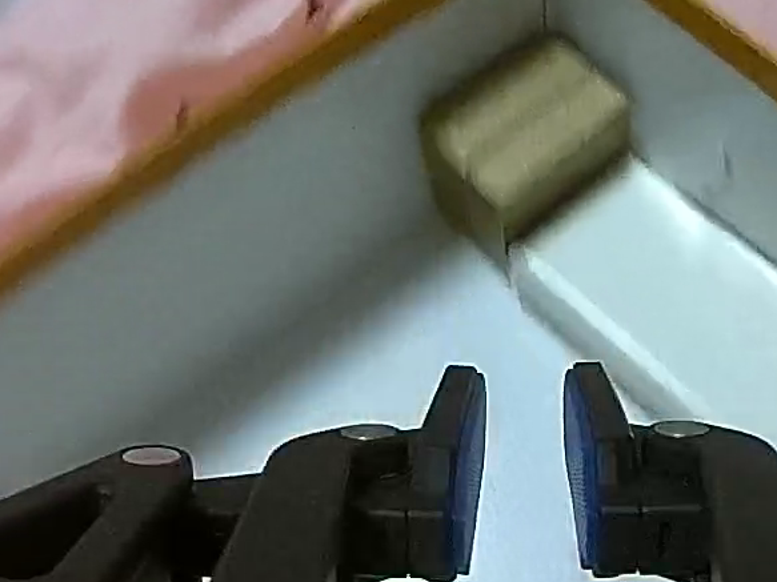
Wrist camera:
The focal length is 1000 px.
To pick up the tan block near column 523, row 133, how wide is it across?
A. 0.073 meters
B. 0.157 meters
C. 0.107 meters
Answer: A.
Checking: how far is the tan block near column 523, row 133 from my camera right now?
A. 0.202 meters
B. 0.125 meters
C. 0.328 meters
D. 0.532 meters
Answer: C.
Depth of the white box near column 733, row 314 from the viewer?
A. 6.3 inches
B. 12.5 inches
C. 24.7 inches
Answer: B.
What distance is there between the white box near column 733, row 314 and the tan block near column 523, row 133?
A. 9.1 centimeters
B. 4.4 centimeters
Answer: A.
